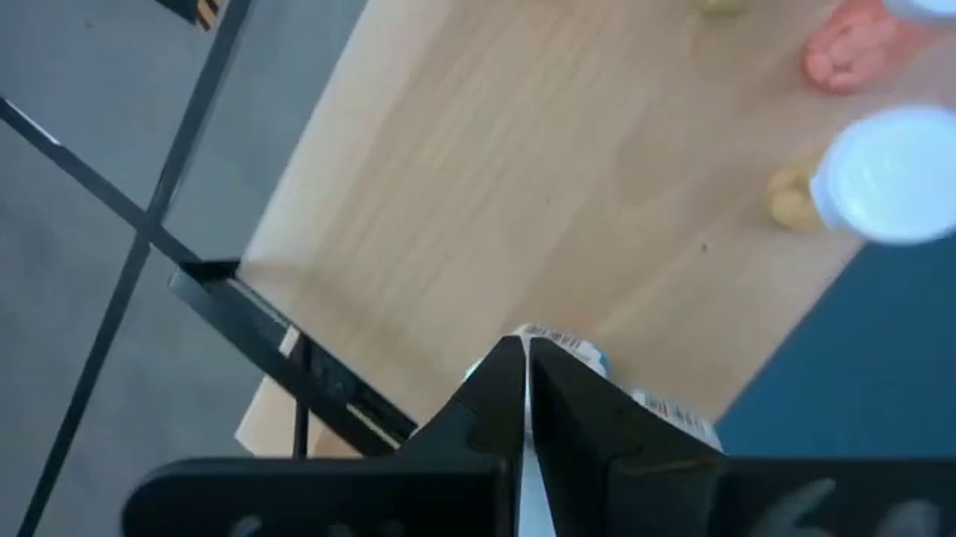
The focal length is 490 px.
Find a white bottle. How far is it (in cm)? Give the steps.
Pixel: (885, 179)
Edge pixels: (882, 112), (882, 242)
Size in the image = 242 - 112 = 130 px
True size: about 2.6 cm
Distance from the camera = focal length * true size / size in the image = 490 * 2.6 / 130 = 9.8 cm
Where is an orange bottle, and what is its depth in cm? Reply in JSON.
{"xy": [874, 35], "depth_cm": 14.2}
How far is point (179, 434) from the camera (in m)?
1.562
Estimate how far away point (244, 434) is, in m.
0.416
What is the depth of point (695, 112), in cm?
15.9
